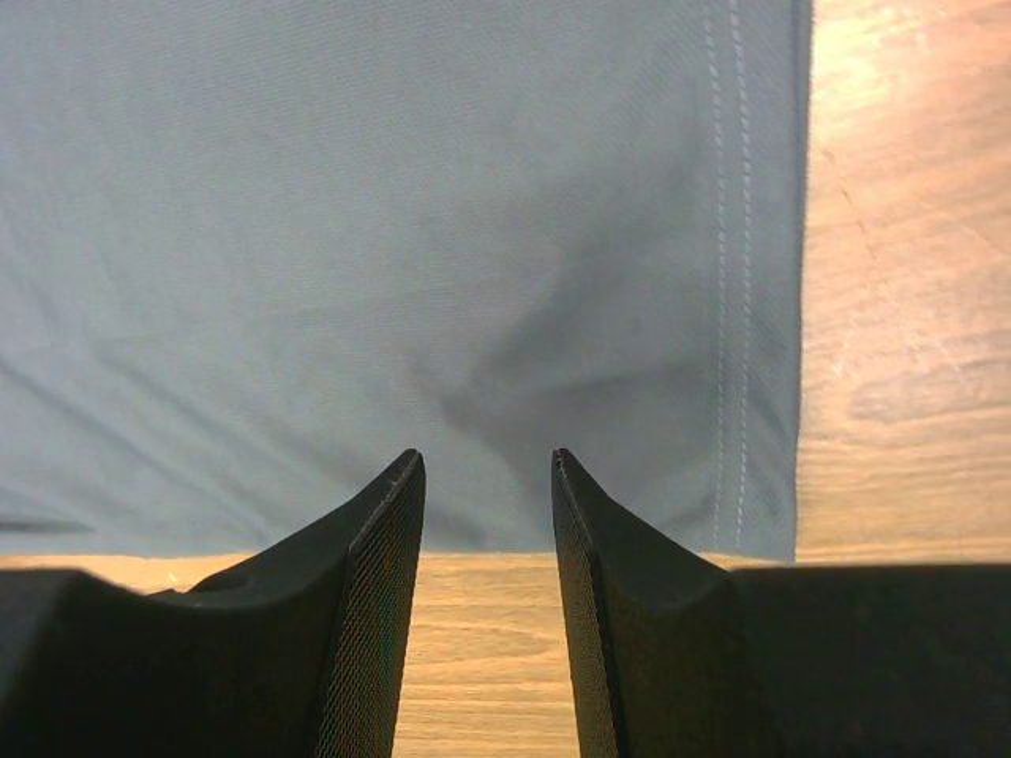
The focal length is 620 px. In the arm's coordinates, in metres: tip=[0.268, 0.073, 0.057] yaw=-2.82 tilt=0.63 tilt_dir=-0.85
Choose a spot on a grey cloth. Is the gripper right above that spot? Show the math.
Grey cloth: pixel (318, 237)
Going straight down, the gripper lands at: (530, 404)
Gap right in the picture: about -0.068 m
Gap up in the picture: about 0.050 m
Picture right, in the arm's axes = (cos(yaw), sin(yaw)) = (cos(-2.82), sin(-2.82)) = (-0.949, -0.316)
Picture up, in the arm's axes = (-sin(yaw), cos(yaw)) = (0.316, -0.949)
Move = gap right * picture right + gap up * picture up = -0.068 * (-0.949, -0.316) + 0.050 * (0.316, -0.949) = (0.080, -0.026) m
Goal = tip + move = (0.268, 0.073) + (0.080, -0.026) = (0.348, 0.047) m
Distance to move = sqrt(0.080^2 + (-0.026)^2) = 0.084 m
Lined up (within 0.02 m)? 0.084 >= 0.02, so no
